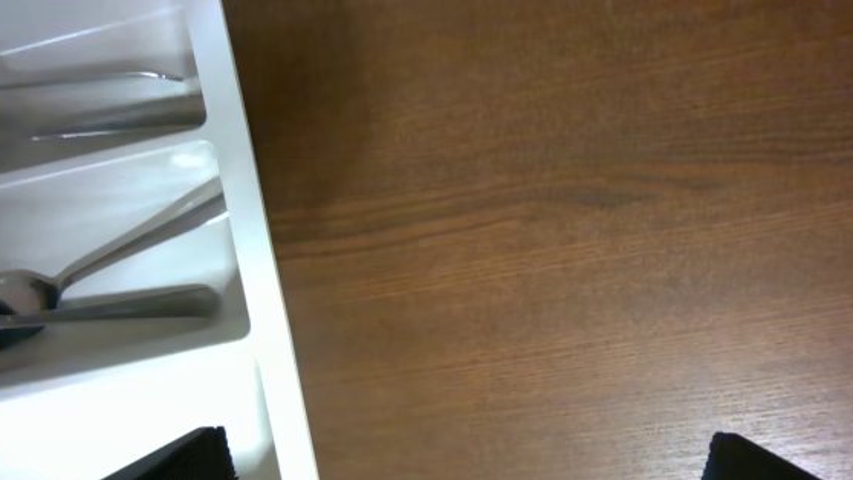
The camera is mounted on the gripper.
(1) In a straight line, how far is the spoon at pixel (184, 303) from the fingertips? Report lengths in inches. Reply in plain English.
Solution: It measures 10.0 inches.
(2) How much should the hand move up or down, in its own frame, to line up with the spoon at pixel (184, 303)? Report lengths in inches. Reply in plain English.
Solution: Go 2.5 inches down.
